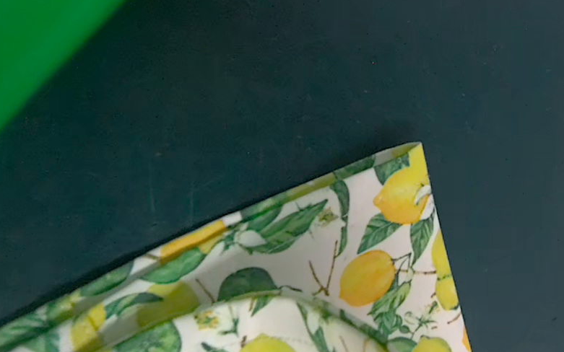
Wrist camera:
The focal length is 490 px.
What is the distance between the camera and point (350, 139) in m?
0.185

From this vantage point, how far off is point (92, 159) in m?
0.164

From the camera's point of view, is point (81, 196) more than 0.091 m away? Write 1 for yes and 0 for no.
1

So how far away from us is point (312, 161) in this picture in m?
0.182

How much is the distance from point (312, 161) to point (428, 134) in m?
0.051

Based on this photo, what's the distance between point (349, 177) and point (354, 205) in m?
0.010

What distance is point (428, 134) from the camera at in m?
0.194

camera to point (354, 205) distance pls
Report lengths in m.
0.186

